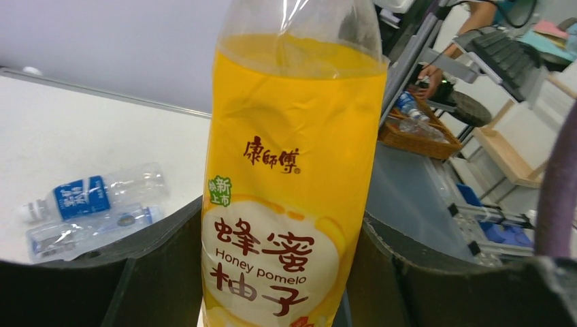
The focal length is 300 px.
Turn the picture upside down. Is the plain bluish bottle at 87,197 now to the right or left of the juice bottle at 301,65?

Right.

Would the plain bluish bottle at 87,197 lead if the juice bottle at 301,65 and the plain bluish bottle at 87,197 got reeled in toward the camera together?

No.

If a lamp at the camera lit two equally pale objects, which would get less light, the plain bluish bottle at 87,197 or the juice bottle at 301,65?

The plain bluish bottle.

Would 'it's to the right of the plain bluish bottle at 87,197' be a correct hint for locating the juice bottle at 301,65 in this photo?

Yes.

